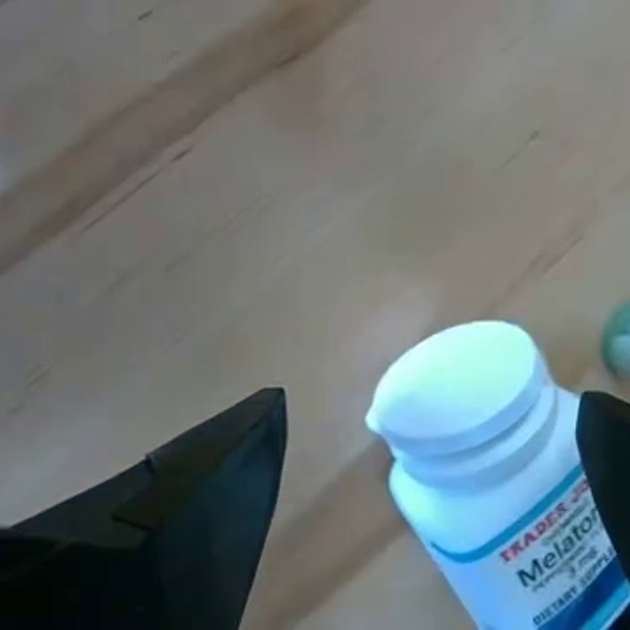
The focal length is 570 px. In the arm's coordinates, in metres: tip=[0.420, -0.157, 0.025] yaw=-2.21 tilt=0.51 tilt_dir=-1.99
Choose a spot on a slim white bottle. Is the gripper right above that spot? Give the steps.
Slim white bottle: pixel (471, 417)
Where the gripper would land: (357, 362)
Gap right in the image ≈ 0.011 m
Gap up in the image ≈ -0.005 m
Image right, in the arm's axes = (cos(yaw), sin(yaw)) = (cos(-2.21), sin(-2.21)) = (-0.597, -0.803)
Image up, in the arm's axes = (-sin(yaw), cos(yaw)) = (0.803, -0.597)
Move = gap right × image right + gap up × image up = 0.011 × (-0.597, -0.803) + (-0.005) × (0.803, -0.597) = (-0.011, -0.006) m
New position = tip + move = (0.420, -0.157) + (-0.011, -0.006) = (0.409, -0.163) m
Distance to move = √((-0.011)² + (-0.006)²) = 0.013 m
Lined up (within 0.02 m)? 0.013 < 0.02, so yes
